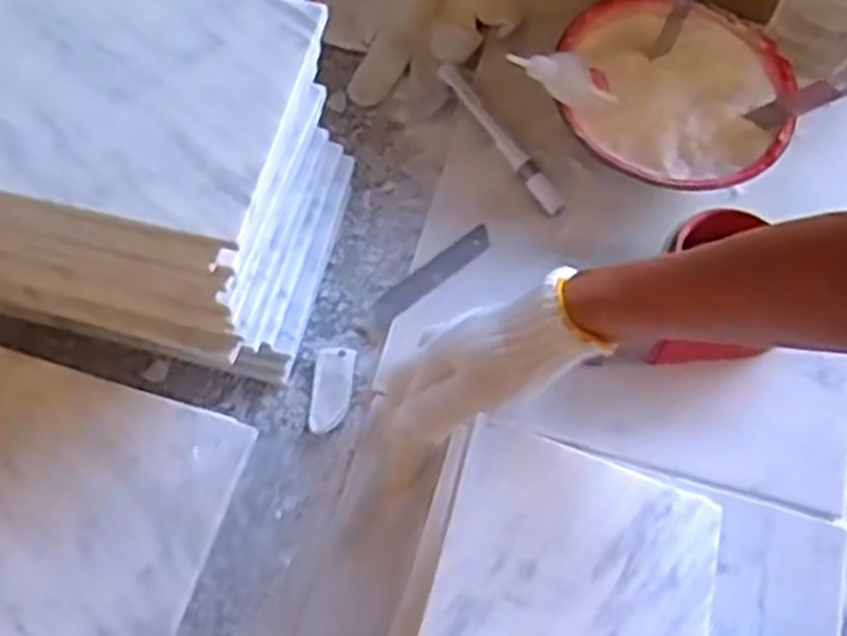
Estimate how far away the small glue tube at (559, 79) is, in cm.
62.1
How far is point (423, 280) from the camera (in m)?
0.63
